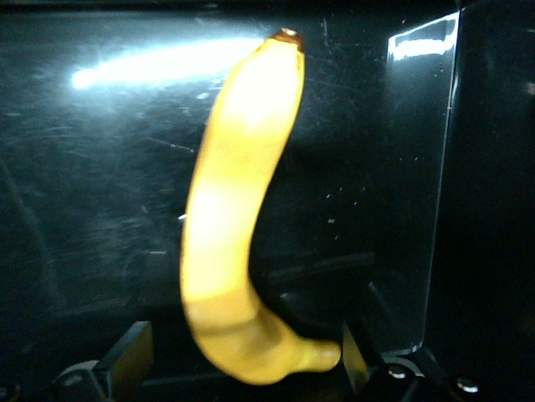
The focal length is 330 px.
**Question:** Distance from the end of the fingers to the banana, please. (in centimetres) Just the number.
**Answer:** 0.7

